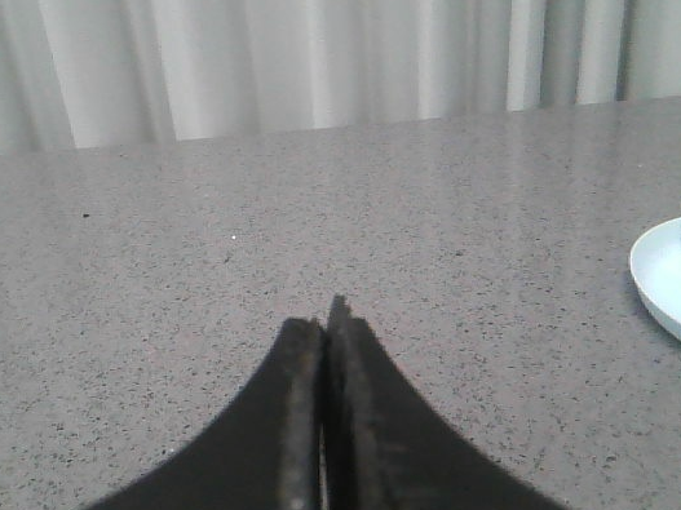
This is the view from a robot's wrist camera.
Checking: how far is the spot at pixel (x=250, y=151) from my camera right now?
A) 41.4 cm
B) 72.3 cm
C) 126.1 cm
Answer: B)
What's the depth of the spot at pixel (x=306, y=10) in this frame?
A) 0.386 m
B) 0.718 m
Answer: B)
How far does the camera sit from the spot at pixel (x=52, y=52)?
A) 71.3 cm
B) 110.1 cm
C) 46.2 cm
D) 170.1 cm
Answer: A)
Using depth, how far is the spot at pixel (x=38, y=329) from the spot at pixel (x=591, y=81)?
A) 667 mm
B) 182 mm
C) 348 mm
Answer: A)
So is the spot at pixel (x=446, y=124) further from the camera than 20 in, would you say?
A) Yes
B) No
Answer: A)
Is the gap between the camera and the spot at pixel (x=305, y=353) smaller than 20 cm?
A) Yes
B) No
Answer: A)
